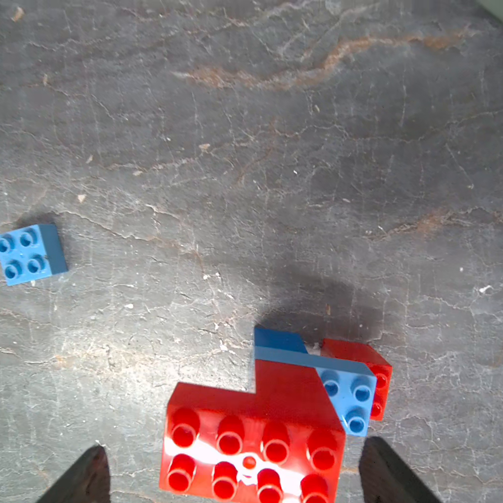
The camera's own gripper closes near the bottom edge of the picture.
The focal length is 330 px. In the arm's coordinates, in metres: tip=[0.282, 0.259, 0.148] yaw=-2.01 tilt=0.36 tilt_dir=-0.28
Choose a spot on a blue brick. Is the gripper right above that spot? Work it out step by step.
Blue brick: pixel (30, 254)
Spot straight below the gripper: (237, 429)
Error right in the image: about -0.139 m
Error up in the image: about 0.055 m
Image right, in the arm's axes = (cos(yaw), sin(yaw)) = (cos(-2.01), sin(-2.01)) = (-0.425, -0.905)
Image up, in the arm's axes = (-sin(yaw), cos(yaw)) = (0.905, -0.425)
Move = error right * image right + error up * image up = -0.139 * (-0.425, -0.905) + 0.055 * (0.905, -0.425) = (0.109, 0.102) m
Target = tip + move = (0.282, 0.259) + (0.109, 0.102) = (0.391, 0.361) m
Length of the move = sqrt(0.109^2 + 0.102^2) = 0.149 m
Lined up (within 0.02 m)? 0.149 >= 0.02, so no
